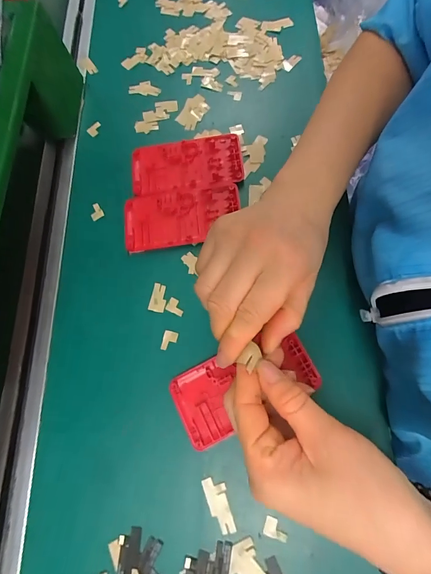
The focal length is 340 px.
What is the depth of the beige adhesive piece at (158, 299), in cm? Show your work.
Endpoints: (162, 284), (154, 312)
Physical size: about 2.9 cm
Apparent size = sqrt((162 - 154)^2 + (312 - 284)^2) = 29 px
Distance from the camera = focal length * physical size / apparent size = 340 * 2.9 / 29 = 34.0 cm
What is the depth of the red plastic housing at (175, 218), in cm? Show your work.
Endpoints: (125, 224), (240, 208)
Physical size: about 12.1 cm
Apparent size = sqrt((240 - 125)^2 + (224 - 208)^2) = 116 px
Distance from the camera = focal length * physical size / apparent size = 340 * 12.1 / 116 = 35.5 cm
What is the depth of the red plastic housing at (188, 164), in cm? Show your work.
Endpoints: (131, 174), (242, 157)
Physical size: about 12.4 cm
Apparent size = sqrt((242 - 131)^2 + (174 - 157)^2) = 112 px
Distance from the camera = focal length * physical size / apparent size = 340 * 12.4 / 112 = 37.6 cm
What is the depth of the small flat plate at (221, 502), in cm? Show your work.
Endpoints: (210, 477), (225, 535)
Physical size: about 4.9 cm
Apparent size = sqrt((225 - 210)^2 + (535 - 477)^2) = 60 px
Distance from the camera = focal length * physical size / apparent size = 340 * 4.9 / 60 = 27.8 cm
